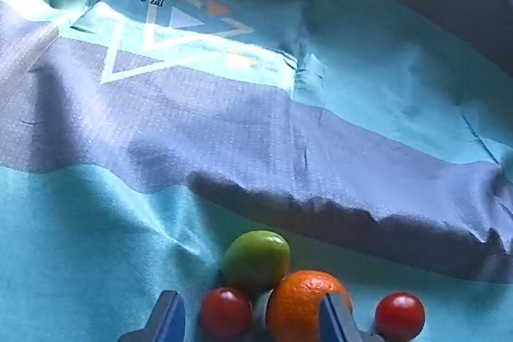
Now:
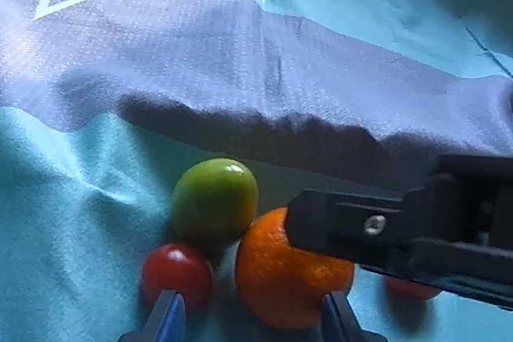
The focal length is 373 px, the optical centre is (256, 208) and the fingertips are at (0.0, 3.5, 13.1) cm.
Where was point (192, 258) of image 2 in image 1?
[240, 298]
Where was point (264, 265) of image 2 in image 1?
[288, 308]
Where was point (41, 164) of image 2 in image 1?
[133, 218]
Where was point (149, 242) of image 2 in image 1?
[206, 284]
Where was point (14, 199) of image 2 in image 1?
[106, 241]
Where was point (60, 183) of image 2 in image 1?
[150, 235]
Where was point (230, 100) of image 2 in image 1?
[270, 183]
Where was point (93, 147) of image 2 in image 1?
[170, 210]
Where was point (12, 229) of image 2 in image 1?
[104, 263]
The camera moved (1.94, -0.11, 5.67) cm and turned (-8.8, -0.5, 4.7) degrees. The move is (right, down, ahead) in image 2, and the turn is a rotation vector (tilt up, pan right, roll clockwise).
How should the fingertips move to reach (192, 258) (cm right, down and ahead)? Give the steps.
Match in image 1: (240, 298)
Lens distortion: small
Without the rotation = (240, 298) rotated by (8.8, 0.5, -4.7) degrees = (249, 240)
Disparity in x = 249 - 192 = 57 px
Pixels from centre = 249 - 256 = -7 px
Depth = (focal length · move right - pixels from centre · move ahead) / disparity = (373 · 1.94 - (-7) · 5.67) / 57 = (723.62 - (-39.69)) / 57 = 763.31 / 57 = 13.4 cm
Right of the camera = (x - centre x) · depth / focal length = (192 - 256) · 13.4 / 373 = -2.3 cm
Down from the camera = (y - centre y) · depth / focal length = (258 - 208) · 13.4 / 373 = 1.8 cm
Offset = (right, down, depth) - fingertips = (-2.3, 1.8, 13.4) - (0.0, 3.5, 13.1) = (-2.3, -1.7, 0.3) cm
Would closing now pinch that exact spot? maybe
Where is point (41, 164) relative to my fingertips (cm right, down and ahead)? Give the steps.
Match in image 1: (133, 218)
Lens distortion: too large to triangulate
Depth by eye ≈ 12.1 cm
Right of the camera ≈ -7.9 cm
Down from the camera ≈ -1.6 cm
Offset = (right, down, depth) - fingertips = (-7.9, -1.6, 12.1) - (0.0, 3.5, 13.1) = (-7.9, -5.1, -1.0) cm
Would closing now pinch that exact spot? no
